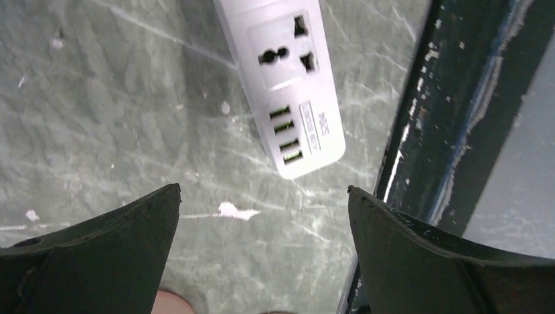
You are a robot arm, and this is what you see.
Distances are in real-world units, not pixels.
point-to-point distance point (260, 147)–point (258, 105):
0.050 m
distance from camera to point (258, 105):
0.164 m
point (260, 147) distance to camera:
0.209 m
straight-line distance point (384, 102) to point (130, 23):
0.178 m
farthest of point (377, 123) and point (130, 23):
Point (377, 123)
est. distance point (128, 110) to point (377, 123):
0.178 m
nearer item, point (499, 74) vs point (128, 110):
Point (128, 110)
